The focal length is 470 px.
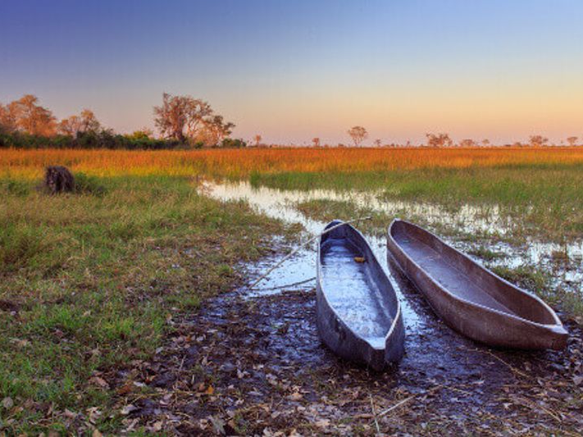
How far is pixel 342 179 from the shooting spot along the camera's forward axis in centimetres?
1869

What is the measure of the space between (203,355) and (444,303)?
2751 mm

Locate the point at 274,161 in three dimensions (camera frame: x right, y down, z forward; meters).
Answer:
(-0.92, -3.07, 25.00)

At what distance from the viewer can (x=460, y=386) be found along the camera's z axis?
401 cm

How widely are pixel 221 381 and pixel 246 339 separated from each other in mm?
949

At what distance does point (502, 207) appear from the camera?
1234 cm

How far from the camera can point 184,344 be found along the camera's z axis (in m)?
4.81

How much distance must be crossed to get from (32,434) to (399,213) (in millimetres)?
9959

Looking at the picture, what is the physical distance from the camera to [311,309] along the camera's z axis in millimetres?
5942

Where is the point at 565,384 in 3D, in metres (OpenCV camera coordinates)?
(2.37, 1.43, 4.01)

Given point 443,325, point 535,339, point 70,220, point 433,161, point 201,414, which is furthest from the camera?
point 433,161

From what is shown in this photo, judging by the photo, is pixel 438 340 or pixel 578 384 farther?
pixel 438 340

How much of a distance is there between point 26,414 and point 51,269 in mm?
3783

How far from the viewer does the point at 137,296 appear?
5.96 m

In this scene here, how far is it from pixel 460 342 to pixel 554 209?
7890 millimetres

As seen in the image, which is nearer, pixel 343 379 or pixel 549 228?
pixel 343 379

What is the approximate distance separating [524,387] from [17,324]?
4.95 metres

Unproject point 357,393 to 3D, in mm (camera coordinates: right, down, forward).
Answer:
(549, 1451, 3854)

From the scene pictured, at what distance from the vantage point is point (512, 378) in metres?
4.12

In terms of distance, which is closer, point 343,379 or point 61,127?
point 343,379

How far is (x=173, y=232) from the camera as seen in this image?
30.2 feet

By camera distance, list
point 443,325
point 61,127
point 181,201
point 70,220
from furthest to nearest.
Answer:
1. point 61,127
2. point 181,201
3. point 70,220
4. point 443,325

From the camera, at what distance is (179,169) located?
2167 cm
